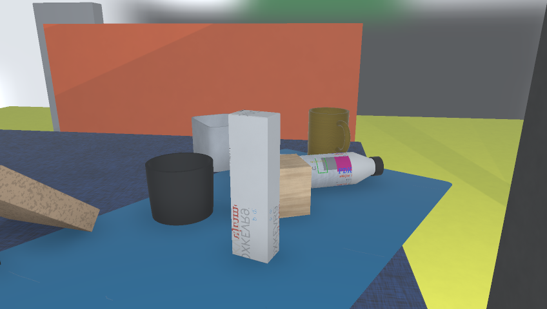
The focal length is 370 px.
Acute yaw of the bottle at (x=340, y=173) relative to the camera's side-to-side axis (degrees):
15
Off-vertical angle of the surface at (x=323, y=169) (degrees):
23
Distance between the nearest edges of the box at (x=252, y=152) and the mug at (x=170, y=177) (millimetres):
74
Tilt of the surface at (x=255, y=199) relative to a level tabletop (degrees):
90
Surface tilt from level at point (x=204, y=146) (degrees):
90
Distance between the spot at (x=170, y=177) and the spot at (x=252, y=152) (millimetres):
130
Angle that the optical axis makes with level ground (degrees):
17
